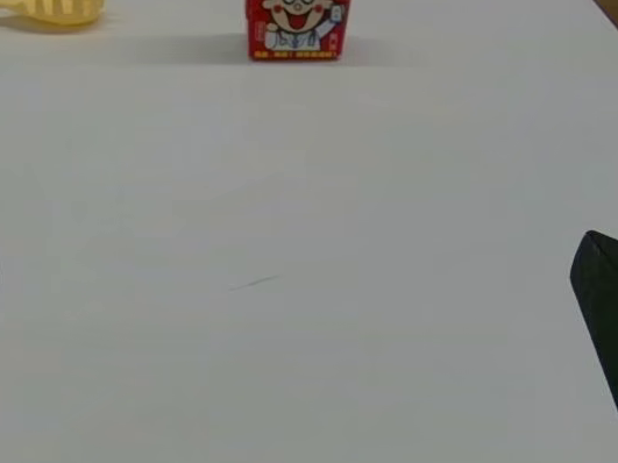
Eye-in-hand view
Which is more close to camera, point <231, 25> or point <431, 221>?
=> point <431, 221>
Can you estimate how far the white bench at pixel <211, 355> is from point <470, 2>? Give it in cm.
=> approximately 39.0 cm
